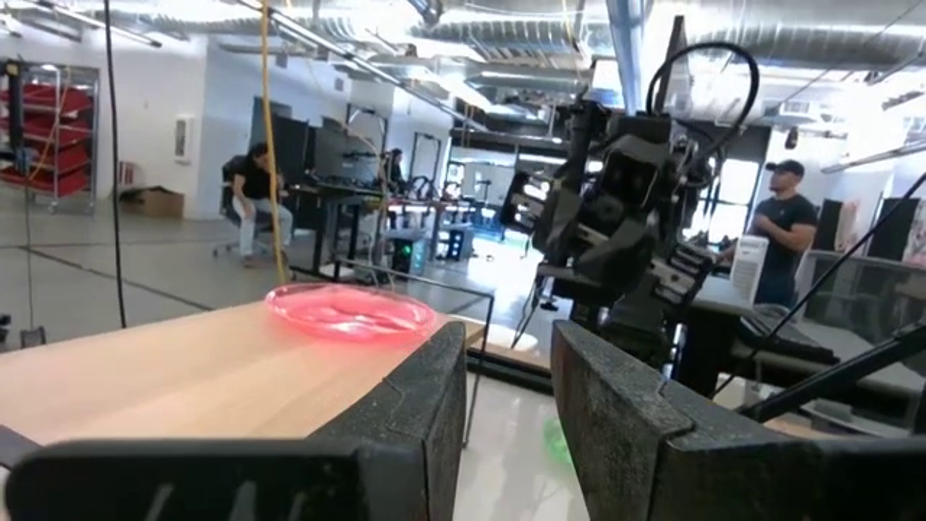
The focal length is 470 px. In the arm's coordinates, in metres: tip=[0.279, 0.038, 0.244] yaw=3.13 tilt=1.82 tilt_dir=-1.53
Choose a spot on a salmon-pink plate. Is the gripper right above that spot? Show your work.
Salmon-pink plate: pixel (352, 313)
Going straight down, the gripper lands: below the picture
Gap right in the picture ≈ -0.117 m
Gap up in the picture ≈ 0.364 m
Picture right, in the arm's axes = (cos(yaw), sin(yaw)) = (cos(3.13), sin(3.13)) = (-1.000, 0.012)
Picture up, in the arm's axes = (-sin(yaw), cos(yaw)) = (-0.012, -1.000)
Move = gap right × picture right + gap up × picture up = -0.117 × (-1.000, 0.012) + 0.364 × (-0.012, -1.000) = (0.113, -0.365) m
Goal = tip + move = (0.279, 0.038) + (0.113, -0.365) = (0.392, -0.327) m
Distance to move = √(0.113² + (-0.365)²) = 0.382 m
Lined up (within 0.02 m)? 0.382 ≥ 0.02, so no
